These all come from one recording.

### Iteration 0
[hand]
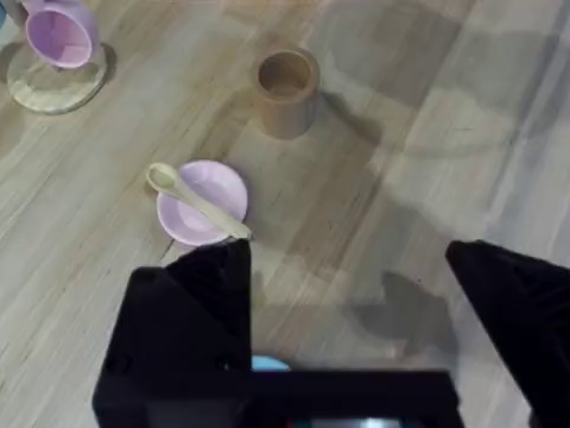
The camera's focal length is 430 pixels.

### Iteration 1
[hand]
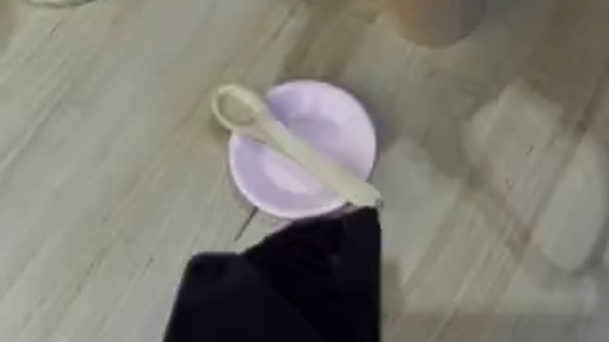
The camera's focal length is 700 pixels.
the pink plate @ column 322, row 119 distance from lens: 15 inches
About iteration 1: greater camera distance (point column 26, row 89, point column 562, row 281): point column 26, row 89
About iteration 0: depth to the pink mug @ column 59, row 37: 15 inches
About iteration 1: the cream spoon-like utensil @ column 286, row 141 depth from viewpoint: 15 inches
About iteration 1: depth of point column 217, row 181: 15 inches
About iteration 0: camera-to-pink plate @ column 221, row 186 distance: 15 inches
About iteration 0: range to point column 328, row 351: 13 inches
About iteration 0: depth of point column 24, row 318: 14 inches
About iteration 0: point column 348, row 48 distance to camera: 17 inches
